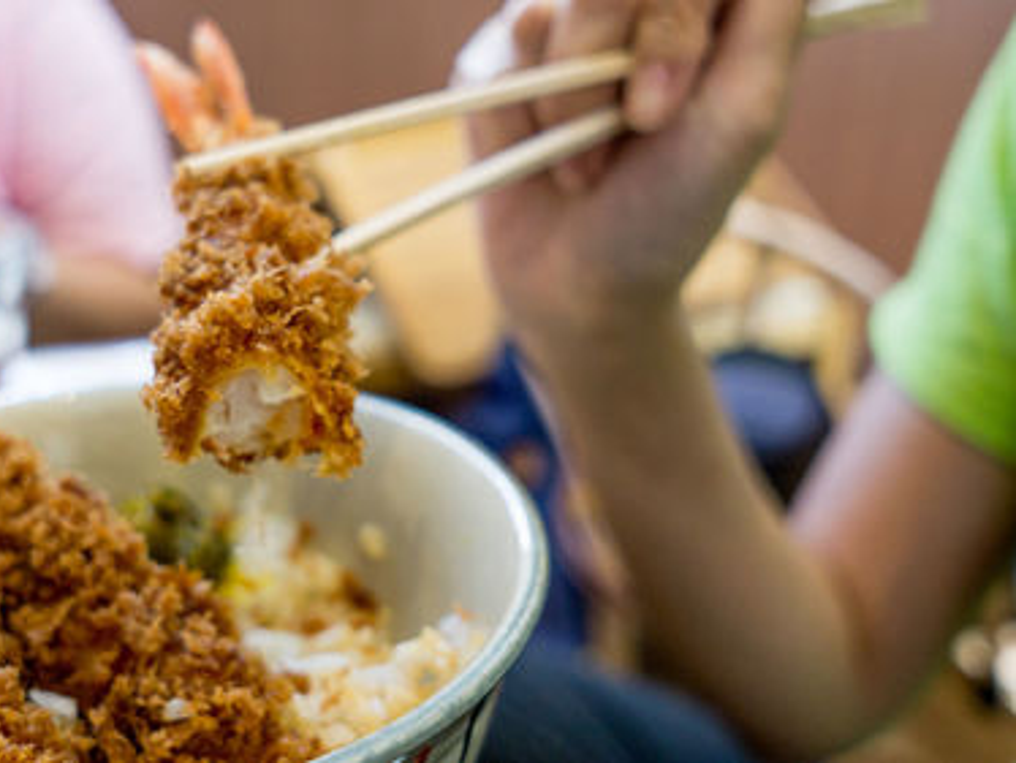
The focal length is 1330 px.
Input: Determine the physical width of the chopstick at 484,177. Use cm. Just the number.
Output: 0.6
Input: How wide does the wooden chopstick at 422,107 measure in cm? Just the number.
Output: 0.5
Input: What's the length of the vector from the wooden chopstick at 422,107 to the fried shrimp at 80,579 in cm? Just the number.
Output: 12.3
